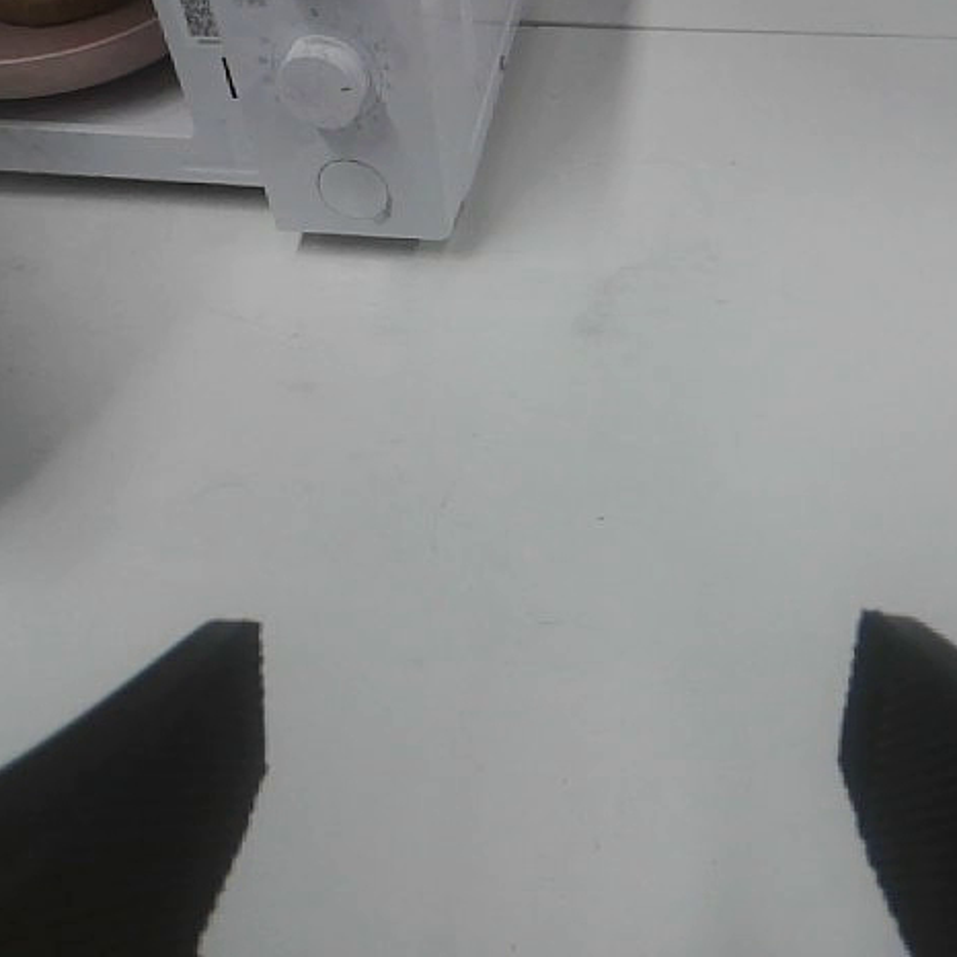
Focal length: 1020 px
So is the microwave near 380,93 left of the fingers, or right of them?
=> left
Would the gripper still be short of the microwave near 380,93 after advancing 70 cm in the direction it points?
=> No
